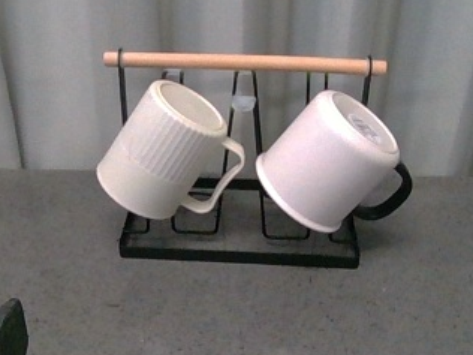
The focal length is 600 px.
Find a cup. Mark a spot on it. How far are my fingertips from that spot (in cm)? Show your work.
Where the fingertips would meet: pixel (257, 315), depth ≈ 10.0 cm
Cup: pixel (151, 167), depth ≈ 49.2 cm
Forward = object depth − fingertip depth = 49.2 − 10.0 = 39.2 cm
Right of the fingertips ≈ -5.6 cm
Down from the fingertips ≈ -3.4 cm
Total distance = √(forward² + right² + down²) = √(39.2² + (-5.6)² + (-3.4)²) = 39.7 cm
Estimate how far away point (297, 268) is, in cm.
55.3
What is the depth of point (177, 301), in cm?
51.5
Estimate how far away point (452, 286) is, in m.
0.530
